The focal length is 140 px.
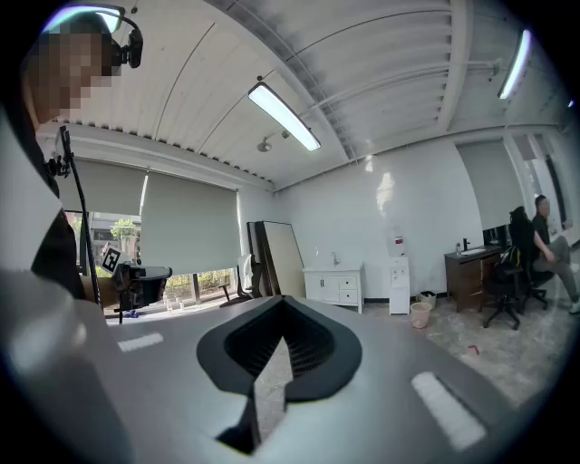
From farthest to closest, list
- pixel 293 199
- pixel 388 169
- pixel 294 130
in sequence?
pixel 293 199 > pixel 388 169 > pixel 294 130

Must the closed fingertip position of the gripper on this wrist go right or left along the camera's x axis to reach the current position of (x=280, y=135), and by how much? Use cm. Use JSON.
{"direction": "left", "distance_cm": 12.1}

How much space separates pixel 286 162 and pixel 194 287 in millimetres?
2930

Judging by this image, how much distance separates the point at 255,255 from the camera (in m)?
2.618

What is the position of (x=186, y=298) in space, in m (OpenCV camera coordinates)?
(-1.687, 1.170, 1.796)

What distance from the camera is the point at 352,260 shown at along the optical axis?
2454 millimetres

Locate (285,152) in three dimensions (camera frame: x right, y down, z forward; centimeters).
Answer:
(-4.9, -142.1, 239.1)

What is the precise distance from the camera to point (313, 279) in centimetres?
240.1

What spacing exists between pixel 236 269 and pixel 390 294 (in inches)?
110.21

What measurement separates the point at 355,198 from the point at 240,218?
2389 millimetres

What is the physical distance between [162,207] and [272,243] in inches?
78.56

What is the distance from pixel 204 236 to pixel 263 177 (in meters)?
1.904

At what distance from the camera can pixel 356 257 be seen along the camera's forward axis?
2.419 m

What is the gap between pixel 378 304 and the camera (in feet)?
6.632

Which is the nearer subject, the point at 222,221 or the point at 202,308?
the point at 202,308

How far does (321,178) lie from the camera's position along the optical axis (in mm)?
2967

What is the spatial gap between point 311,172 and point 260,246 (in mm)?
1954

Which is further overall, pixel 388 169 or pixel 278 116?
pixel 388 169

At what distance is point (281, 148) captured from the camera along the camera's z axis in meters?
2.250

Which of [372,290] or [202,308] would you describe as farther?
[372,290]

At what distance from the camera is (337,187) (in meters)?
2.733

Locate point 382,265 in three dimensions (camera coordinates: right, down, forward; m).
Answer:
(1.689, 0.668, 2.119)

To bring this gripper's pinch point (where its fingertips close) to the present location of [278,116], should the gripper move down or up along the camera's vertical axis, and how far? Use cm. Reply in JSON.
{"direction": "up", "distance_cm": 123.0}

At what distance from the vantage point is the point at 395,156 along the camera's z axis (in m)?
2.035

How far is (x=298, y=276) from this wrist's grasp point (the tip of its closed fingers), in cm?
287.5

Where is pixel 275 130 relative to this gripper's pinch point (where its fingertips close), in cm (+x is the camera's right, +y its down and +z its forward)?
(-19.9, -153.9, 172.6)

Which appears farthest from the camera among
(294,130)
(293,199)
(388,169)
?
(293,199)
